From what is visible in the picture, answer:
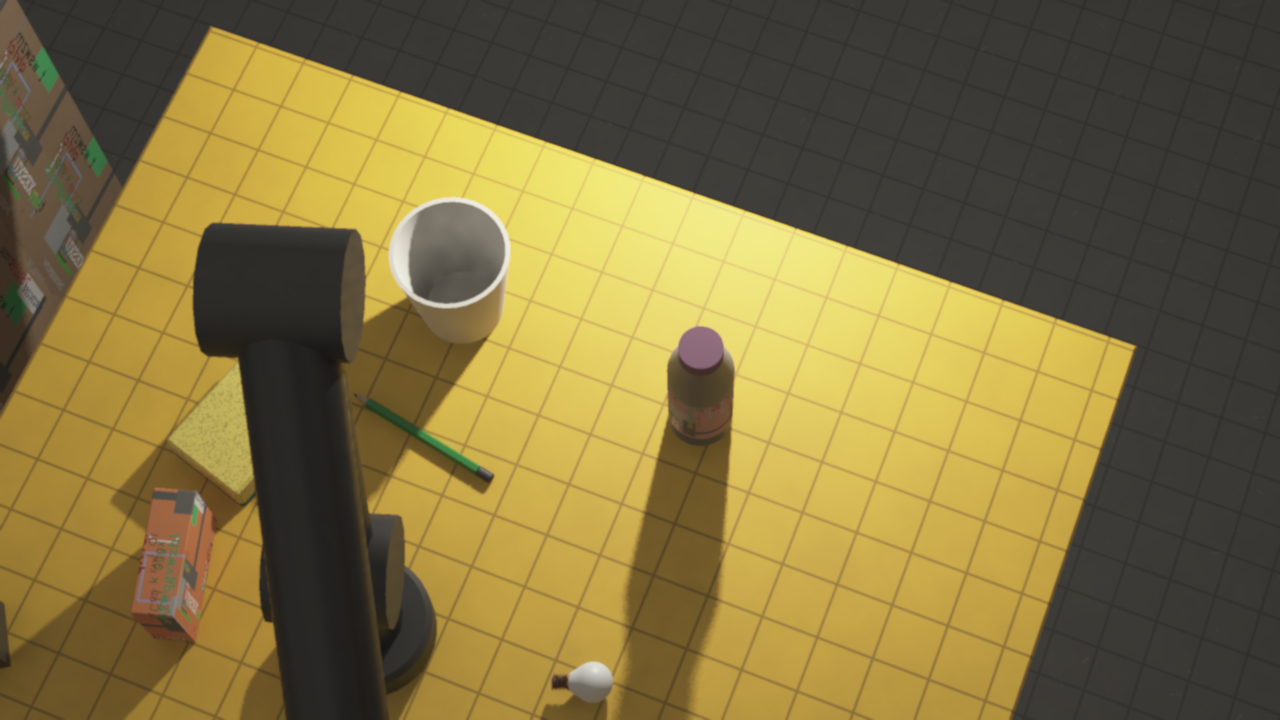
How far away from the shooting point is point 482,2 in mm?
2387

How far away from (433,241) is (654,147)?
0.865 meters

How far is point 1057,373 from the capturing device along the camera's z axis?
1482 millimetres

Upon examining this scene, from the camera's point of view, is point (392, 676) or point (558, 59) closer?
point (392, 676)

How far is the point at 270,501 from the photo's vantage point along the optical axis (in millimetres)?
1085

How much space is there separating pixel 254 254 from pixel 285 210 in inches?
19.01

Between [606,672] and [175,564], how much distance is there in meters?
0.292

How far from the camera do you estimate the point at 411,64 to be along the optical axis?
2.359 metres

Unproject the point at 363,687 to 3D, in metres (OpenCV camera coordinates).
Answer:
(-0.144, 0.171, 1.095)

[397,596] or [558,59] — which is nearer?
[397,596]

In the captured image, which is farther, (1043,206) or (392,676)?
(1043,206)

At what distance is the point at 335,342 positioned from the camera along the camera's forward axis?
1073mm

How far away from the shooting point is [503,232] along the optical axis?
1431mm

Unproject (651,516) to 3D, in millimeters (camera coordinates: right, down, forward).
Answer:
(8, 108, 1450)

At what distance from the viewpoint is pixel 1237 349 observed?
7.238 feet

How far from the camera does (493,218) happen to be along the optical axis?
4.709ft

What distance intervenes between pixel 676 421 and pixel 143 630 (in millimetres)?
391

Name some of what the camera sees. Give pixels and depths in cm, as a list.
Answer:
- cup (453, 267): 151.3 cm
- box (174, 565): 137.6 cm
